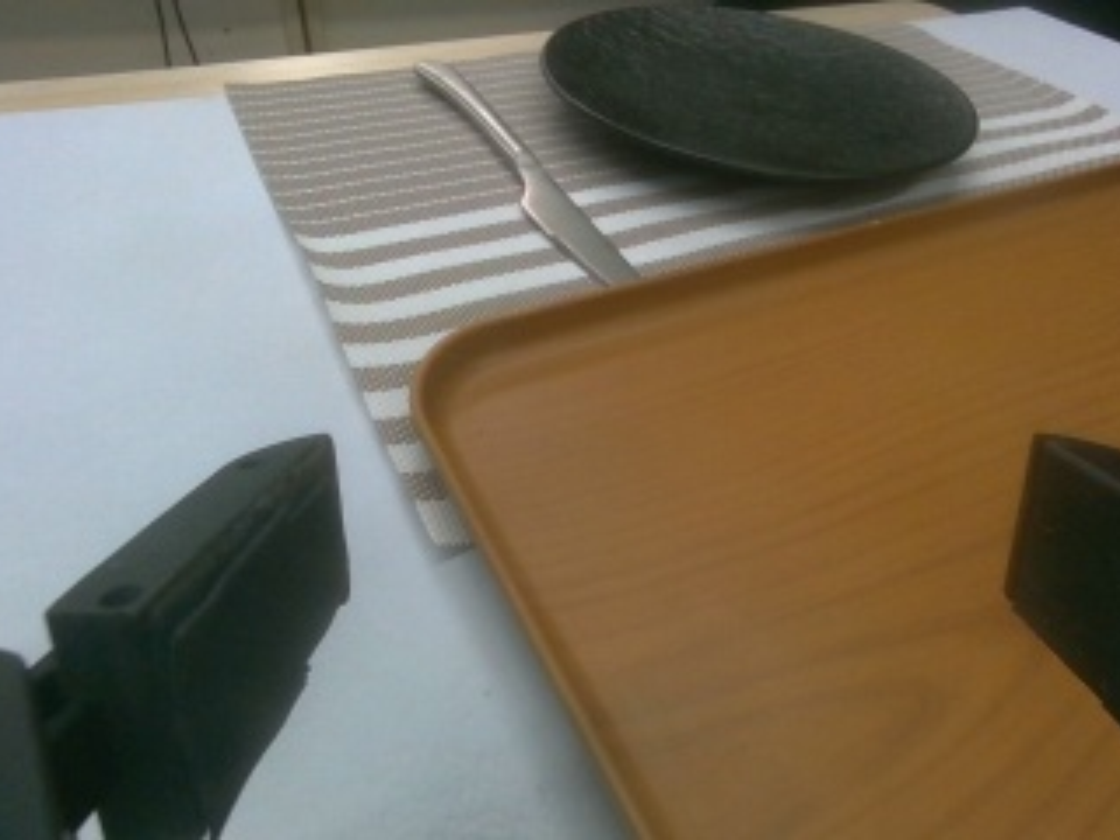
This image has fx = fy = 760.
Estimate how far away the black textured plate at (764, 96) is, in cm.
35.3
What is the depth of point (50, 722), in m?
0.057
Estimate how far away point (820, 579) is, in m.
0.184
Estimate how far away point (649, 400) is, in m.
0.223
